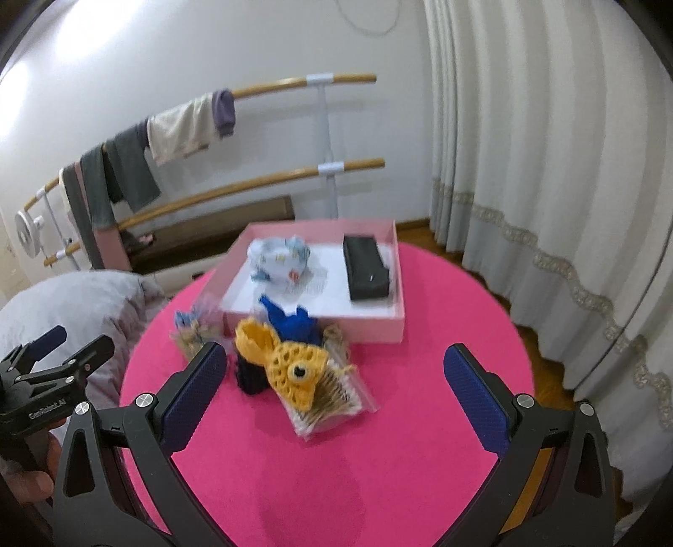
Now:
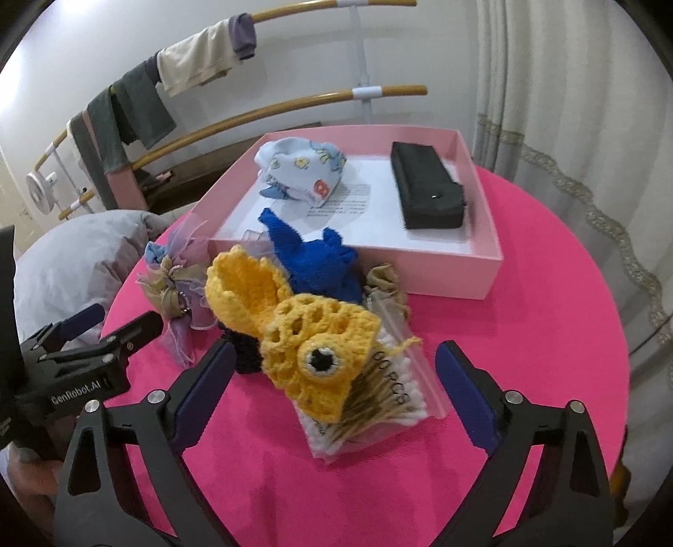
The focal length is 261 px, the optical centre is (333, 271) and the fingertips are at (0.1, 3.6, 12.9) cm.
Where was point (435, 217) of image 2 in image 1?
[370, 291]
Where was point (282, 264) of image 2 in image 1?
[273, 326]
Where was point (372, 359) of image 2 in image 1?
[327, 376]
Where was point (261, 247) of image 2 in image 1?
[262, 317]
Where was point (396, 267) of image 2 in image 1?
[340, 327]
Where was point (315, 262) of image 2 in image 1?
[292, 325]
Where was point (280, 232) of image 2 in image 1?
[272, 310]
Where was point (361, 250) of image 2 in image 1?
[319, 318]
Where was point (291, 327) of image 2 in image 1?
[284, 357]
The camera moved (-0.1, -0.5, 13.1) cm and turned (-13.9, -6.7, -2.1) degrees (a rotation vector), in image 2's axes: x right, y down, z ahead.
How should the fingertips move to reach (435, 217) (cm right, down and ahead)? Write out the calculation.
Match in image 1: (370, 291)
Lens distortion: too large to triangulate
Depth by eye ≈ 22.9 cm
Right of the camera ≈ 9.6 cm
Down from the camera ≈ -5.1 cm
Offset = (right, down, depth) - fingertips = (9.6, -5.1, 22.9) - (0.1, 3.6, 12.9) = (9.5, -8.7, 10.0) cm
If I closed now, would that point be between the fingertips? no
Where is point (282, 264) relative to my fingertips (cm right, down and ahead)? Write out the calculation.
Match in image 1: (273, 326)
Lens distortion: too large to triangulate
Depth by eye ≈ 16.0 cm
Right of the camera = (x - centre x) * depth / focal length = (282 - 333) * 16.0 / 261 = -3.1 cm
Down from the camera = (y - centre y) * depth / focal length = (264 - 271) * 16.0 / 261 = -0.4 cm
Offset = (right, down, depth) - fingertips = (-3.1, -0.4, 16.0) - (0.1, 3.6, 12.9) = (-3.2, -4.0, 3.1) cm
If I closed now, would that point be between the fingertips? no
